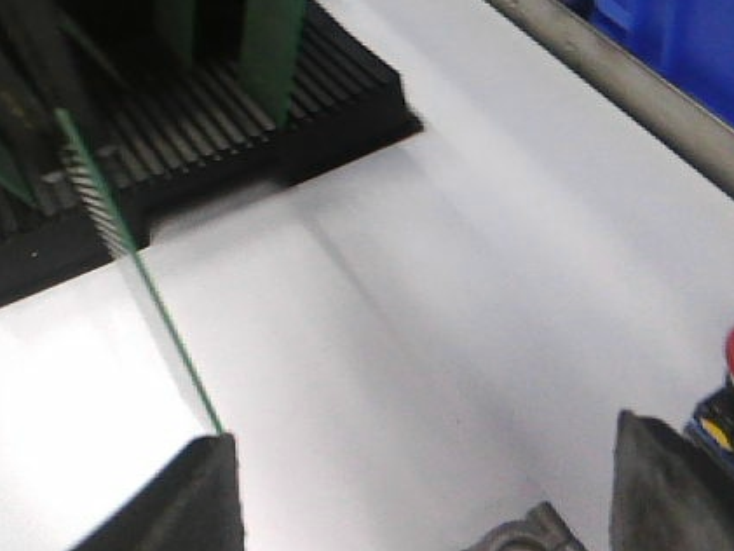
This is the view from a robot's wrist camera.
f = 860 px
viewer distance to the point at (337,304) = 43.9 cm.
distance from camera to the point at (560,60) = 56.3 cm.
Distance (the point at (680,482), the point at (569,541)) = 27.0 cm.
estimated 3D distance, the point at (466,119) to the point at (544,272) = 12.7 cm.
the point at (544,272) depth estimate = 44.6 cm.
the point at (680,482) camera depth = 9.2 cm.
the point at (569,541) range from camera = 34.5 cm.
